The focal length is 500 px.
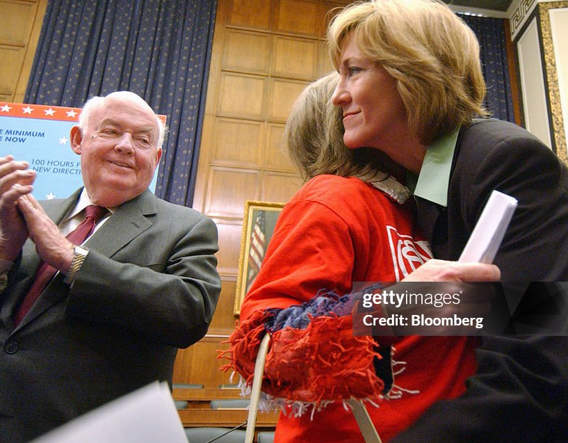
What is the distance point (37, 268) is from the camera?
130 cm

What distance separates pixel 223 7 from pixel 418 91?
500 cm

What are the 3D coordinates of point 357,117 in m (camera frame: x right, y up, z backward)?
(0.14, 0.20, -0.95)

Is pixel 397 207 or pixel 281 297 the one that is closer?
pixel 281 297

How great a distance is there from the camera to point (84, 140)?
1.56 metres

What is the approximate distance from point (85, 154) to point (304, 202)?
930 millimetres

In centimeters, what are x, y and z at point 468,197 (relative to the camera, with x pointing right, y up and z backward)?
(26, 4, -71)

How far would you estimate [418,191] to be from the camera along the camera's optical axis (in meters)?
0.84

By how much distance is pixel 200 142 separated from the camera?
4.85 metres

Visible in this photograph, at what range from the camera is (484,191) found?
0.68 m

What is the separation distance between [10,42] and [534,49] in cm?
526

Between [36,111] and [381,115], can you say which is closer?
[381,115]

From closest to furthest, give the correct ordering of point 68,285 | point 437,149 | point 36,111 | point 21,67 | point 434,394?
1. point 434,394
2. point 437,149
3. point 68,285
4. point 36,111
5. point 21,67

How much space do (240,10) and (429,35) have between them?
491cm

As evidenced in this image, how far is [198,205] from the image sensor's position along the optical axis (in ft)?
15.4

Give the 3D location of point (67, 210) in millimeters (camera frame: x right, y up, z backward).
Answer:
(-640, 33, -1468)

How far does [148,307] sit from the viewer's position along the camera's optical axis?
1147 mm

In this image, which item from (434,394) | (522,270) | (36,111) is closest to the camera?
(522,270)

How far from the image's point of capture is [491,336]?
1.87ft

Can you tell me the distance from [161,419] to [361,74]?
0.73 m

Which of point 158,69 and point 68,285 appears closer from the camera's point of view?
point 68,285

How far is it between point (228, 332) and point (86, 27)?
334 centimetres

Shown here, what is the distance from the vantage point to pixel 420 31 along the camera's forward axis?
0.93 m
